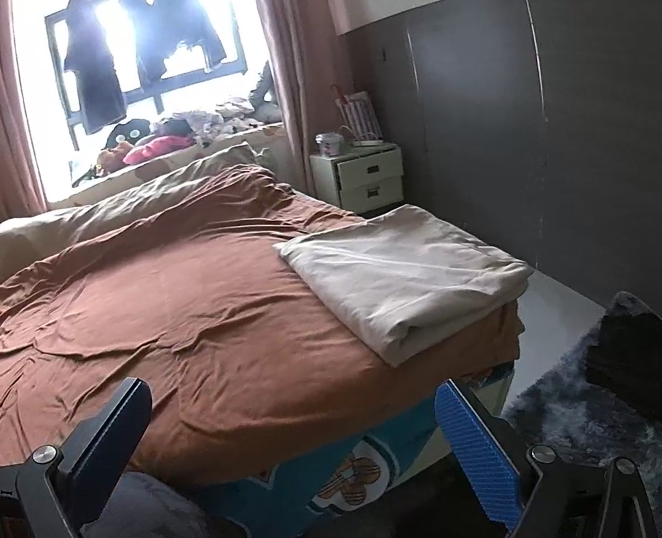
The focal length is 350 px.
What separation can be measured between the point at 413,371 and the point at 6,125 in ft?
7.059

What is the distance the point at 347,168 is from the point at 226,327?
155.0 cm

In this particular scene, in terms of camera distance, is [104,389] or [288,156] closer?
[104,389]

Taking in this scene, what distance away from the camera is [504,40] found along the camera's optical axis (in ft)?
3.708

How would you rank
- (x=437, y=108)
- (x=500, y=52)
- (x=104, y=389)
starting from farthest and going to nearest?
(x=437, y=108) > (x=500, y=52) > (x=104, y=389)

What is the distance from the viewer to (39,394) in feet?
1.214

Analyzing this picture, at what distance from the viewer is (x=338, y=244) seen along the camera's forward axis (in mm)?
616

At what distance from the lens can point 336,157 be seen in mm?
1882

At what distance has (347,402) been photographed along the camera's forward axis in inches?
14.24

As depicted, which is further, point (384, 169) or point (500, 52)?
point (384, 169)

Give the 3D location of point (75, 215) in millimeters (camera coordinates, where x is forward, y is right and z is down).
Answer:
(1013, -912, -202)

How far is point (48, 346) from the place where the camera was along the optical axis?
19.41 inches

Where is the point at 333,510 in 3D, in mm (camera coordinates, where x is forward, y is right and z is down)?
(417, 14, 344)

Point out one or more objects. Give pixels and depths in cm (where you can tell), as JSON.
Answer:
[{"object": "folded beige garment", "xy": [401, 271], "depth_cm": 48.4}, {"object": "blue cartoon-printed sheet", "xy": [347, 470], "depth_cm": 39.8}, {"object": "bright window", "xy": [140, 49]}, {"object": "dark grey panelled wall", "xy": [579, 139]}, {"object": "shaggy grey rug", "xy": [635, 442]}, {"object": "rust-brown cover", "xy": [162, 330], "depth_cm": 49.3}]

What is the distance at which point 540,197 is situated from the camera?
4.440ft

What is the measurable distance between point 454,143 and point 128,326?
165.6cm

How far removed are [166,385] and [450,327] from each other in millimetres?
355

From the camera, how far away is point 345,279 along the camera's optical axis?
0.485 meters
